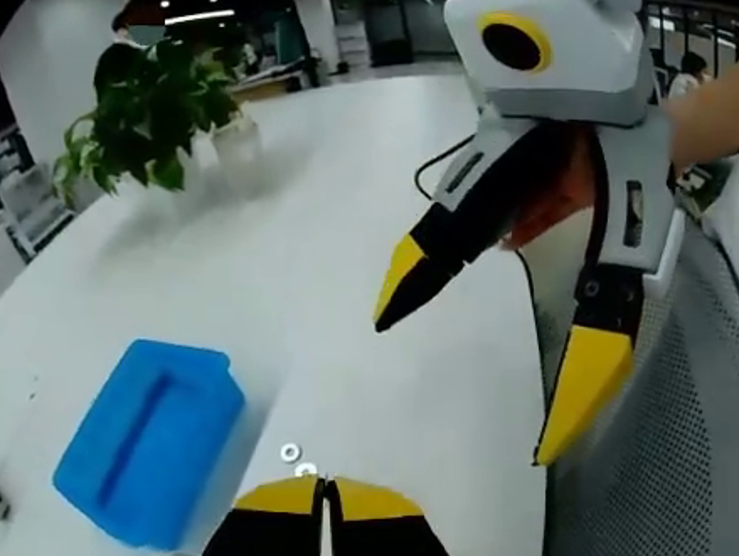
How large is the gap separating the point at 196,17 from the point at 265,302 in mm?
5959

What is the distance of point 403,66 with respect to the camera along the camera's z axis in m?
5.322

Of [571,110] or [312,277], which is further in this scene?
[312,277]

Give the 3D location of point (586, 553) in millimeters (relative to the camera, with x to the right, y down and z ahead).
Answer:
(168, 192, 163)

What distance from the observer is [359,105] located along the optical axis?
104.7 cm

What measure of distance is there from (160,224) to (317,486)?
660 mm

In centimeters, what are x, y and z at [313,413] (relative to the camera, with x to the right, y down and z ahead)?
(-4.3, 10.8, 26.7)

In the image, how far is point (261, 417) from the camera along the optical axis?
268 millimetres

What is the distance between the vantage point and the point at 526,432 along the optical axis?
230 millimetres

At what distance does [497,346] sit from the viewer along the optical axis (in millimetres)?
293

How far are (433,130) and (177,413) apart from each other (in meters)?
0.733

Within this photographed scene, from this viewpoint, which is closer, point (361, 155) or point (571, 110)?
point (571, 110)

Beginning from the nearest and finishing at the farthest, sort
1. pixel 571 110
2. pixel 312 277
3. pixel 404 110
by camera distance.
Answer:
1. pixel 571 110
2. pixel 312 277
3. pixel 404 110

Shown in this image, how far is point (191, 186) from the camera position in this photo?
72.5cm

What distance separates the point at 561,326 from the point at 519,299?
5.1cm

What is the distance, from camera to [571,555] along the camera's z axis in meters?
0.167

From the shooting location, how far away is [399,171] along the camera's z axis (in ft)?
1.935

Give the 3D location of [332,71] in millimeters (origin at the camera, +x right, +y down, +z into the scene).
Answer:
(-565, -3730, 5614)

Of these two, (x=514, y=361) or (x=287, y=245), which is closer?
(x=514, y=361)

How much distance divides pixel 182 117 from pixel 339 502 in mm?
609

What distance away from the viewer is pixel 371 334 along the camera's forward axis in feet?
1.061

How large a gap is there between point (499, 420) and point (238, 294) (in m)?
0.309

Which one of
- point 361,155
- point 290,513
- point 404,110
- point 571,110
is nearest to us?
point 290,513
